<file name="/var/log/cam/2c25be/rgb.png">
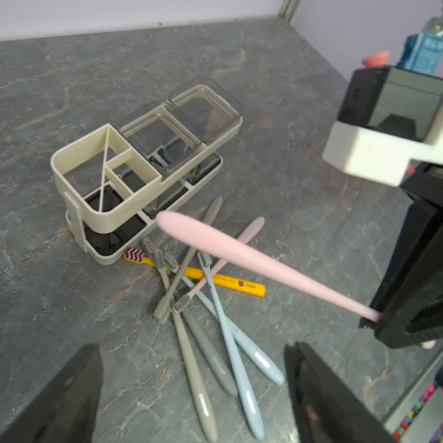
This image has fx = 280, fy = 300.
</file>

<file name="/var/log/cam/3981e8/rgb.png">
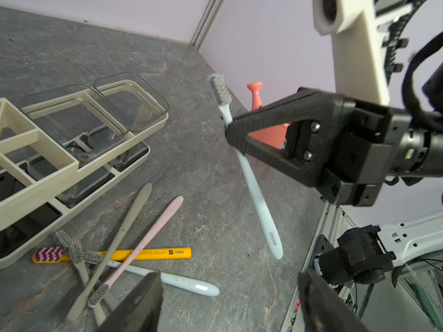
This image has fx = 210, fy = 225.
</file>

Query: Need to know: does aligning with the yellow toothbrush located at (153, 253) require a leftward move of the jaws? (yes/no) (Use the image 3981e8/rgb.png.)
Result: yes
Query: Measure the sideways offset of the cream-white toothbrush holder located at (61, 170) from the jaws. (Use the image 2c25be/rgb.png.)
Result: Should be 0.121 metres to the left.
